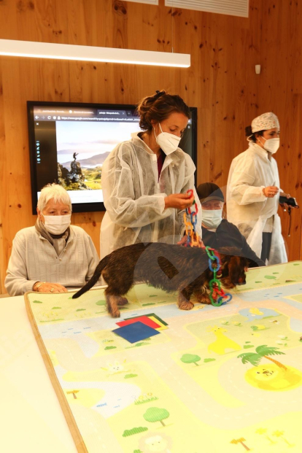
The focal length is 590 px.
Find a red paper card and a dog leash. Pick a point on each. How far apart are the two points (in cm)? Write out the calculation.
Red paper card: at (141, 320), depth ≈ 249.8 cm
Dog leash: at (210, 253), depth ≈ 267.9 cm
Difference across the image ≈ 41.6 cm
Depth difference = 267.9 − 249.8 = 18.1 cm
Total distance = √(difference across the image² + depth difference²) = √(41.6² + 18.1²) = 45.4 cm
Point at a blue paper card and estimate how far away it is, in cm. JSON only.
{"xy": [136, 332], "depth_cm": 238.4}
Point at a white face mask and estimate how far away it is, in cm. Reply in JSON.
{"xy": [167, 141], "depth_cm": 295.7}
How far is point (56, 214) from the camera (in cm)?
327.1
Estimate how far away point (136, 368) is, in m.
2.128
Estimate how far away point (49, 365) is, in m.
2.144
